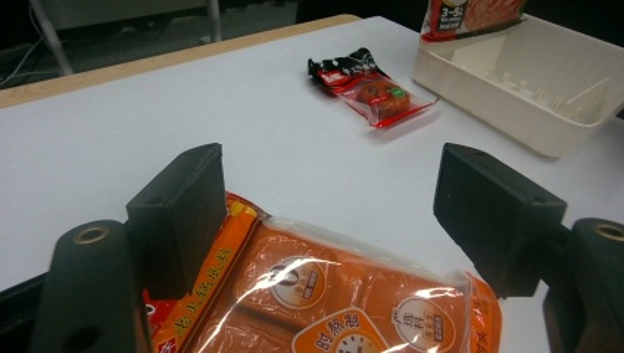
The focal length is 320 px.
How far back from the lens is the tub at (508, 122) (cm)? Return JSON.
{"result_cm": 36.3}

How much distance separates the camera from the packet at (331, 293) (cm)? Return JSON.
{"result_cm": 19.8}

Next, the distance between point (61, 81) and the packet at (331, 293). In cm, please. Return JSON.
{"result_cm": 40.5}

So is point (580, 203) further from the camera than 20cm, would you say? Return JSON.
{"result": true}

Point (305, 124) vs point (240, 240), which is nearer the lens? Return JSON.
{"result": "point (240, 240)"}

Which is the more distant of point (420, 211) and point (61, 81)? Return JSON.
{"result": "point (61, 81)"}

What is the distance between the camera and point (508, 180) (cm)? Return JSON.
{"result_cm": 8.1}

